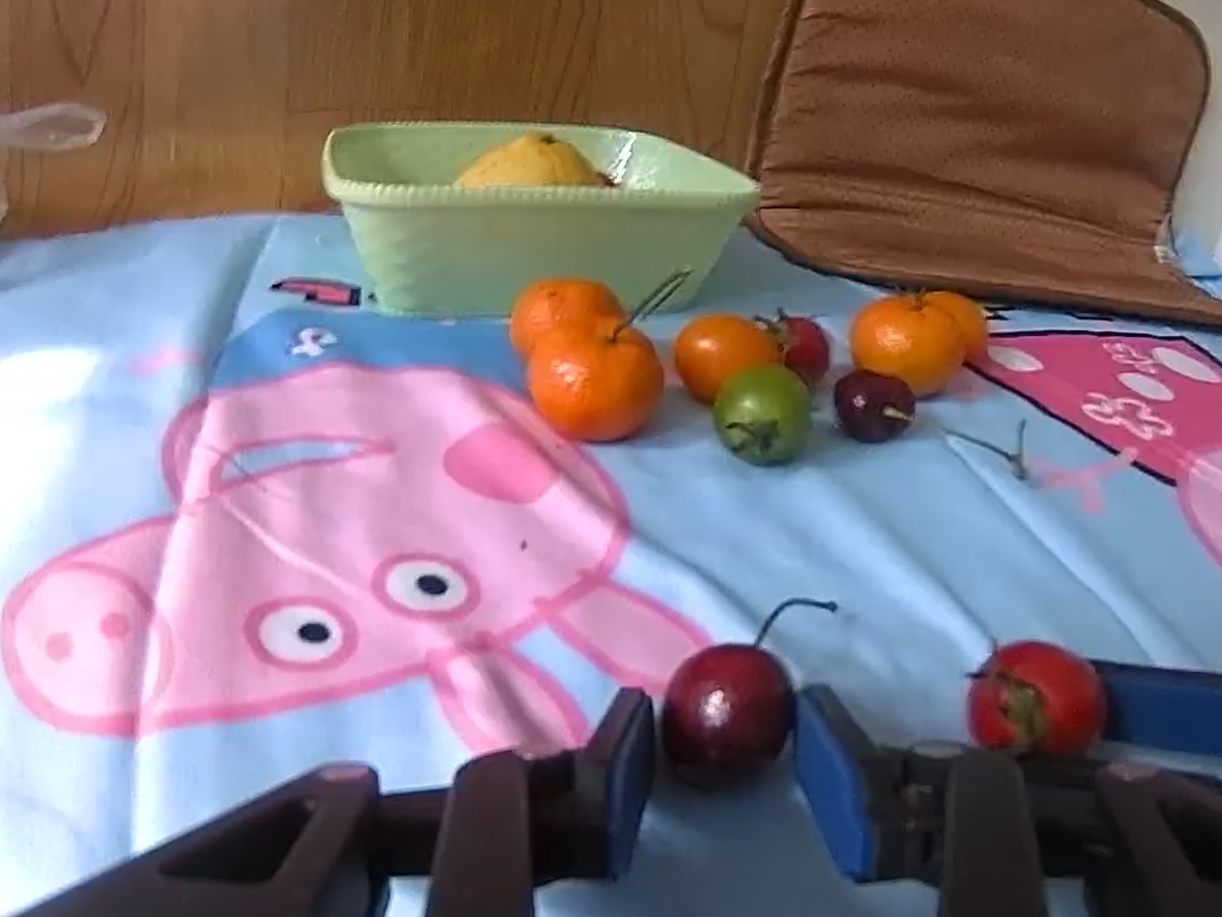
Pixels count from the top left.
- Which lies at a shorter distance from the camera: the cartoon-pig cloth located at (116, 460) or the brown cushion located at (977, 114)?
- The cartoon-pig cloth
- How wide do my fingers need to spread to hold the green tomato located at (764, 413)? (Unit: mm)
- 28 mm
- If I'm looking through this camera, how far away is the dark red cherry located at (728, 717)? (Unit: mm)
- 140 mm
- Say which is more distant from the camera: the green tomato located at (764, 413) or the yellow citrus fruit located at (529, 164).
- The yellow citrus fruit
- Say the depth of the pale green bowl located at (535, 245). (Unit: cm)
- 30.0 cm
